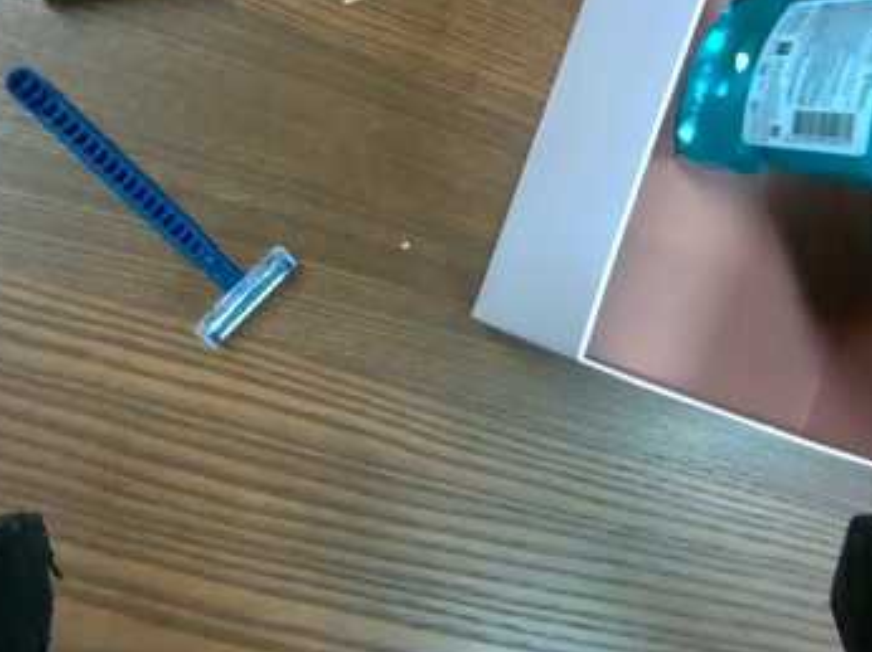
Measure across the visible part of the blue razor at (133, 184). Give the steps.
Actual size ~ 11.4 cm
Edge pixels: (17, 68), (255, 307)
Apparent size = sqrt((255 - 17)**2 + (307 - 68)**2) = 337 px
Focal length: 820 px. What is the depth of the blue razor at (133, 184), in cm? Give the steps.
Distance = focal length * actual size / apparent size = 820 * 11.4 / 337 = 27.7 cm
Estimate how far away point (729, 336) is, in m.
0.382
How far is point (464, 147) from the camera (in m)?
0.333
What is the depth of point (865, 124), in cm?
26.3
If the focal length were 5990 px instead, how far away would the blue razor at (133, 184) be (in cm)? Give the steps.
Distance = focal length * actual size / apparent size = 5990 * 11.4 / 337 = 202.6 cm
